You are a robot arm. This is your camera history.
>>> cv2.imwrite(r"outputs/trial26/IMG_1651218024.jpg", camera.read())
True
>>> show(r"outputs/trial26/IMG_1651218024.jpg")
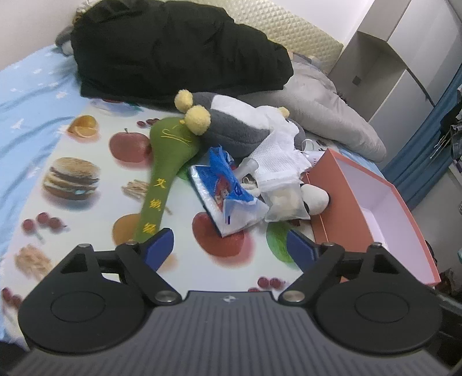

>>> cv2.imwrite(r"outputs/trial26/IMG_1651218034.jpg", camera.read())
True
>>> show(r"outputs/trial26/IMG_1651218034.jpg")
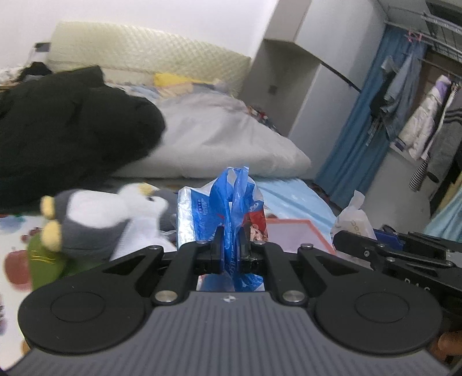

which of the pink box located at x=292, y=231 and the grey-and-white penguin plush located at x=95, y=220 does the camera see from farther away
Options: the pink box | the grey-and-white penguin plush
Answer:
the pink box
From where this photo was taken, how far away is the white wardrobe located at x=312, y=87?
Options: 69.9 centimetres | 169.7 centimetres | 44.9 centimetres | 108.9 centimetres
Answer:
169.7 centimetres
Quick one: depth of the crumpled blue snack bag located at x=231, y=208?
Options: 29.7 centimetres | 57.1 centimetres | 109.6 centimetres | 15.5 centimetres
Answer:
15.5 centimetres
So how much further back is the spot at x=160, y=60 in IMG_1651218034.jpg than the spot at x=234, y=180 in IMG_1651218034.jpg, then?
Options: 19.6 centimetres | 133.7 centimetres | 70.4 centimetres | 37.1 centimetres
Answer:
133.7 centimetres
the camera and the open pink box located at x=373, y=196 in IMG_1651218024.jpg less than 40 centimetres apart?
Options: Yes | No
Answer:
No
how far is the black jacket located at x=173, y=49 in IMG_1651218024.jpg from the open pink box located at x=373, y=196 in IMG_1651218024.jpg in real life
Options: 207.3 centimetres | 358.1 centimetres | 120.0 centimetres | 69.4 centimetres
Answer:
69.4 centimetres
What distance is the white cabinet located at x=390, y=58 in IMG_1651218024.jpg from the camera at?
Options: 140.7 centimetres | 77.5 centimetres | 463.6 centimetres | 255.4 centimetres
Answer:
140.7 centimetres
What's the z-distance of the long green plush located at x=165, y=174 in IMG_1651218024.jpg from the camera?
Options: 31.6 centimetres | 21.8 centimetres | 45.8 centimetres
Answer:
31.6 centimetres
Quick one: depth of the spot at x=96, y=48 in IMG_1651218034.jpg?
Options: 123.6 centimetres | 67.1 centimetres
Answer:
123.6 centimetres
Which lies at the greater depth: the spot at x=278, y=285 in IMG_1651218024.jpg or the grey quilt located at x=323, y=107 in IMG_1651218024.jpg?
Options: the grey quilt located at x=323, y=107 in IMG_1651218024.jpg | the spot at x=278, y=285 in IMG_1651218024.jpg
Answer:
the grey quilt located at x=323, y=107 in IMG_1651218024.jpg
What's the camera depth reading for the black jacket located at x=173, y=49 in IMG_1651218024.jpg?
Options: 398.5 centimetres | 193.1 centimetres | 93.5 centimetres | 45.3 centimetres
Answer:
45.3 centimetres
